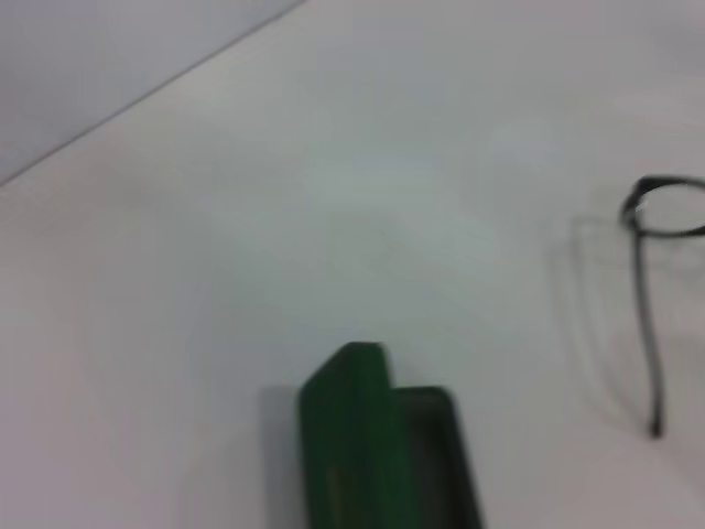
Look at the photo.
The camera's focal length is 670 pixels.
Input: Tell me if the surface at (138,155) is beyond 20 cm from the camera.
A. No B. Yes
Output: B
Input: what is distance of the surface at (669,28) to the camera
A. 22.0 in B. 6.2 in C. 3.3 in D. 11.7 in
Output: A
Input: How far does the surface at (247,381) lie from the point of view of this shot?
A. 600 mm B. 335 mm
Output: B
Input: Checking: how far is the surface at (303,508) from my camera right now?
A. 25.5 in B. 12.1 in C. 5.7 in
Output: B
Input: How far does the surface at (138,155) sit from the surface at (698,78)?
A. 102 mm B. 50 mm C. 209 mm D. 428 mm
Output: D
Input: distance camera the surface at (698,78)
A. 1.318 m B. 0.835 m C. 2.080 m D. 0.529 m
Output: D
